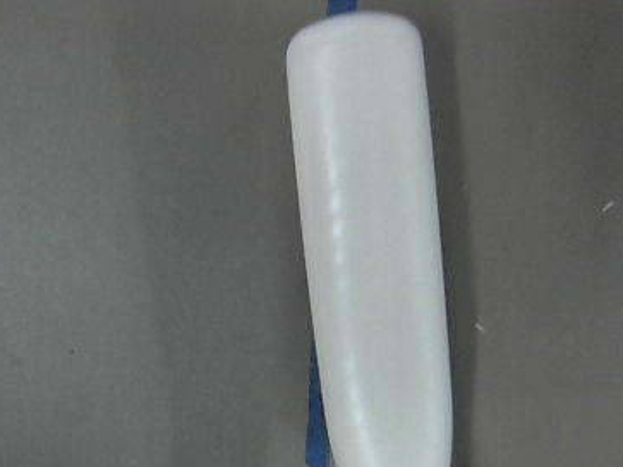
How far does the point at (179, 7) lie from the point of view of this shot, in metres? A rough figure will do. About 0.27 m from the camera.
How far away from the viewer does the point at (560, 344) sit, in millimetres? It's 290 mm away.
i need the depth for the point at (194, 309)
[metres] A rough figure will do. About 0.28 m.
